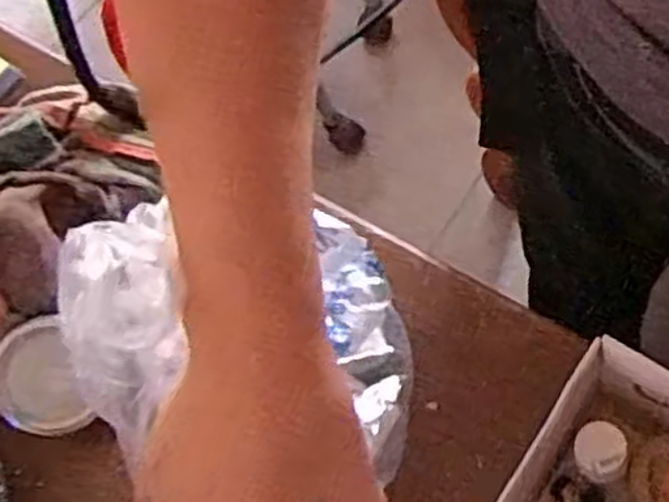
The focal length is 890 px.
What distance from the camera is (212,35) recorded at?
0.349m

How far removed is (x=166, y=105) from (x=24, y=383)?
214 mm

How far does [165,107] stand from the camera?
0.366 meters

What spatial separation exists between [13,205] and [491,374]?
276 mm

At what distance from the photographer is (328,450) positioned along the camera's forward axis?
1.307 feet

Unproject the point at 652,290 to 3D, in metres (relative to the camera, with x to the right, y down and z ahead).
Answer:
(0.301, 0.038, 0.795)

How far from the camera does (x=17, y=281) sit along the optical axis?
1.732 ft

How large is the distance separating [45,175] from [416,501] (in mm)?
274

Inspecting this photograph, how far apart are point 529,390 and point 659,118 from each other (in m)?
0.203

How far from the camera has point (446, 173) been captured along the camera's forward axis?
4.450ft

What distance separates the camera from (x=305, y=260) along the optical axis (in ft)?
1.247

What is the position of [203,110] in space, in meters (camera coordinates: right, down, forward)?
(-0.047, -0.055, 0.359)

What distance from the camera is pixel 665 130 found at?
1.091ft

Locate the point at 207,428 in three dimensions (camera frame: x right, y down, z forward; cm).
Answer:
(-4.8, 7.2, 38.4)

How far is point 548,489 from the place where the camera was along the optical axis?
1.451 feet

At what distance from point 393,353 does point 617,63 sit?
0.228 meters

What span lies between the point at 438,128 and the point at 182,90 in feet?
3.333

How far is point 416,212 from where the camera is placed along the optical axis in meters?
1.343
